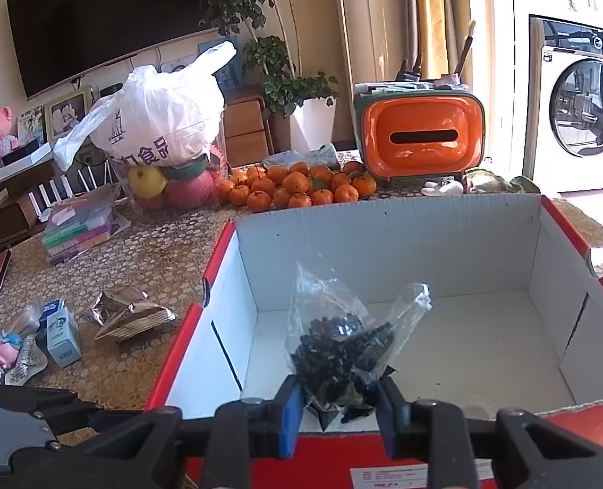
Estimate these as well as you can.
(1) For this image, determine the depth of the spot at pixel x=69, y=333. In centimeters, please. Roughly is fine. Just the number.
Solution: 38
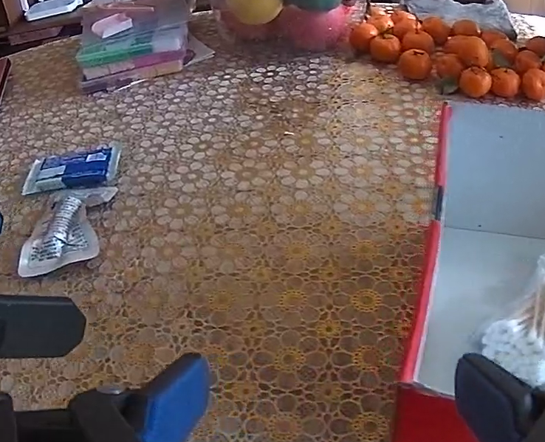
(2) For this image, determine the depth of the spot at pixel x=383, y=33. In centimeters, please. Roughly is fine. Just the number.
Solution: 60
